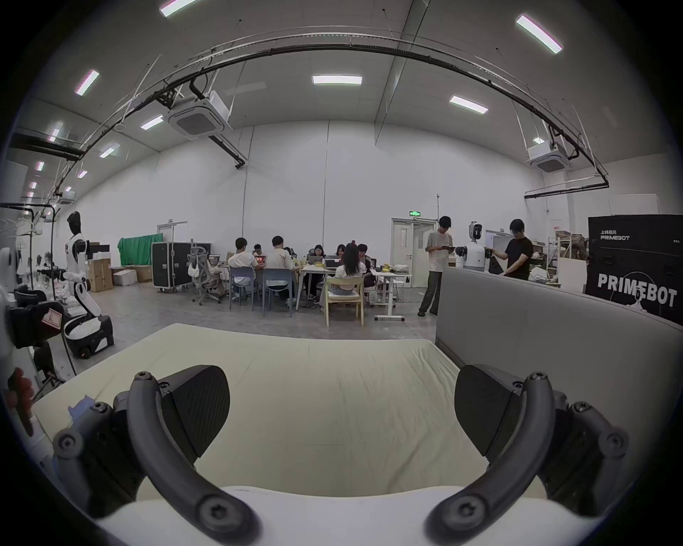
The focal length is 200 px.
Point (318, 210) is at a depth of 5.92 meters.
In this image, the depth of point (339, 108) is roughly 4.91 meters.
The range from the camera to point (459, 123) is 4.73 meters.
